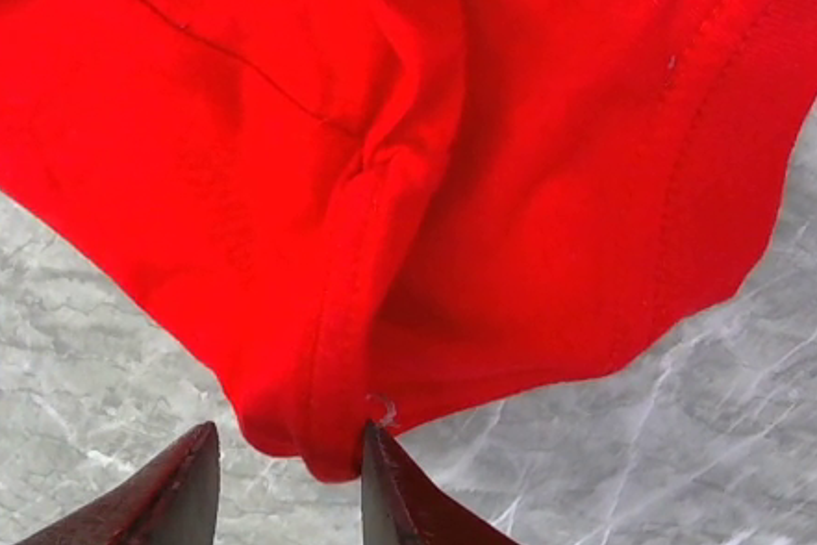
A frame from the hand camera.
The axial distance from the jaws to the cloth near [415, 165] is 35 millimetres.
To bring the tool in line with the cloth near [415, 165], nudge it right.
